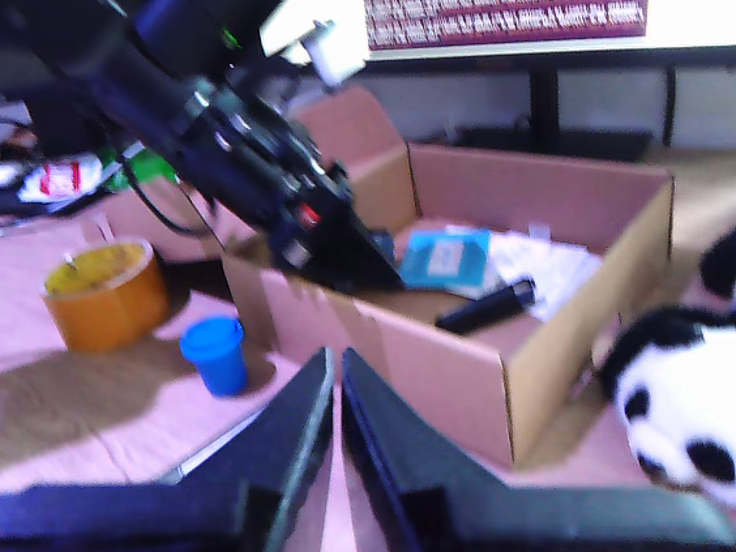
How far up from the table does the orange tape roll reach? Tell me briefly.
It stands 0.05 meters high.

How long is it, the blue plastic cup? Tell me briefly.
Somewhere around 0.05 meters.

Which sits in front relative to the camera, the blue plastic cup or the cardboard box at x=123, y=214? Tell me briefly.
the blue plastic cup

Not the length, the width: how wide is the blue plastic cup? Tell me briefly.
I'd say 0.03 meters.

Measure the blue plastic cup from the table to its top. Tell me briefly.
It stands 0.04 meters high.

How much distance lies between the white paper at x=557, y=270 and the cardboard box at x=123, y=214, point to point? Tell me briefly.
That's roughly 0.33 meters.

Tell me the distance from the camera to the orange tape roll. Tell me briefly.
Maybe 0.42 meters.

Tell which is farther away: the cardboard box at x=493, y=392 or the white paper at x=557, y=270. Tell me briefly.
Probably the white paper.

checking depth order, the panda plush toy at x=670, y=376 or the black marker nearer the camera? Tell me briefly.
Going with the panda plush toy.

